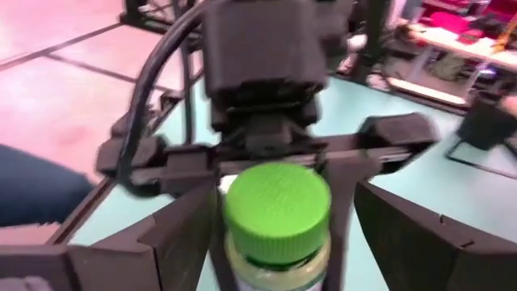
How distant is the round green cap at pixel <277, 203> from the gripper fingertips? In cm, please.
0.9 cm
